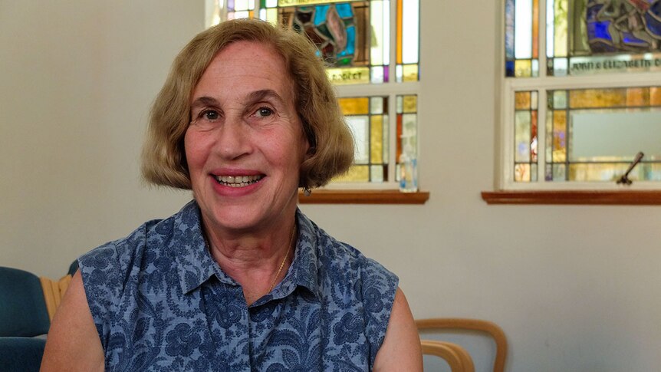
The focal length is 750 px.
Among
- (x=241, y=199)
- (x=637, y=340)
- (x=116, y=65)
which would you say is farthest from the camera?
(x=116, y=65)

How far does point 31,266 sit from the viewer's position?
4289 millimetres

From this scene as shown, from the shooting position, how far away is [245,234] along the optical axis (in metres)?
1.43

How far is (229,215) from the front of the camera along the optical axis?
1.38 m

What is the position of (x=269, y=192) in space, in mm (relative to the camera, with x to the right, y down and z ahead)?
(-115, 13, 1403)

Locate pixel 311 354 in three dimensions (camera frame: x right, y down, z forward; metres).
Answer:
(-0.04, 0.32, 1.41)

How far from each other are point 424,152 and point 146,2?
5.84 feet

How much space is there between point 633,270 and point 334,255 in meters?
2.30

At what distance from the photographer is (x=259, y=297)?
1.44m

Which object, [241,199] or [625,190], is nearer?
[241,199]

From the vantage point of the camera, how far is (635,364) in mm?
3418

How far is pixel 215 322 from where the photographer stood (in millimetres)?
1374

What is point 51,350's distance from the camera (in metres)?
1.27

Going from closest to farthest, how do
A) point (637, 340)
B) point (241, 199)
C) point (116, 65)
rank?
point (241, 199) < point (637, 340) < point (116, 65)

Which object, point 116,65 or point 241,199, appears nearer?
point 241,199

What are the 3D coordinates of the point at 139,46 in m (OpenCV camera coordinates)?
(-1.07, -0.78, 4.16)

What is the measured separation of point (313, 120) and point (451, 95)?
7.42ft

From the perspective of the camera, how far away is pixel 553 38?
148 inches

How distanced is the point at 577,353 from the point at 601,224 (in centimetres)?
61

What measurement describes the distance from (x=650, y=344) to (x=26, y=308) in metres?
2.66

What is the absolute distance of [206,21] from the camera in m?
4.09

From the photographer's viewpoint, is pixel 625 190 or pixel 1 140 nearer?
pixel 625 190

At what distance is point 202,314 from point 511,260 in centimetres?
247
